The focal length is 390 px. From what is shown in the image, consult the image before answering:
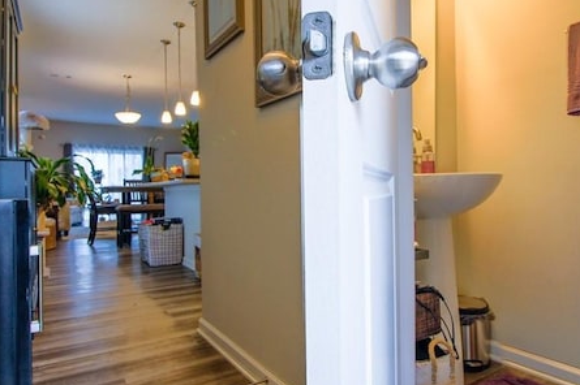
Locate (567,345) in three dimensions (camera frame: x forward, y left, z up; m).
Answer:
(1.56, -1.16, -0.64)

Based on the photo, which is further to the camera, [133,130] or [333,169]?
[133,130]

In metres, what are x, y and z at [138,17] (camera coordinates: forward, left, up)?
(4.00, 1.51, 1.75)

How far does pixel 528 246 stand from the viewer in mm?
1694

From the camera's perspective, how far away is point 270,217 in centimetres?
153

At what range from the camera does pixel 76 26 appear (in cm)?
421

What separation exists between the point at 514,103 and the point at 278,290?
4.47ft

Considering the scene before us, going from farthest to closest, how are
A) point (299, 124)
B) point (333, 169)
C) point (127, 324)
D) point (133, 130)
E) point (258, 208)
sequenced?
point (133, 130) → point (127, 324) → point (258, 208) → point (299, 124) → point (333, 169)

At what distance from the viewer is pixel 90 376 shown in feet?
5.64

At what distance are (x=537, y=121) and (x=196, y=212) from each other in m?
3.11

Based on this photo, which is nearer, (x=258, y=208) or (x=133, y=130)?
(x=258, y=208)

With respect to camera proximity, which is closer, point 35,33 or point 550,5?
point 550,5

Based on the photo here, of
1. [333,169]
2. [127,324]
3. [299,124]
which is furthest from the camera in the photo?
[127,324]

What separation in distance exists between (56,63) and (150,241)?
10.1 feet

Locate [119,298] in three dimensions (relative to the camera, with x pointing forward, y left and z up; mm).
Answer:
(2967, 1278, -801)

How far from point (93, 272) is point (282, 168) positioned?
3.19 metres

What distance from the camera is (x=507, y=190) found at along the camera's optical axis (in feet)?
5.81

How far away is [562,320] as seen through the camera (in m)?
1.58

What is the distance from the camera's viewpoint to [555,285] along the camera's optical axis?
160 cm

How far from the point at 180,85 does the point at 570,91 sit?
19.5 feet

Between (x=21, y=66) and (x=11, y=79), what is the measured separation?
3937 mm

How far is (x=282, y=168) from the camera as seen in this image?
1445 mm

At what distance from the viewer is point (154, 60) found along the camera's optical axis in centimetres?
531
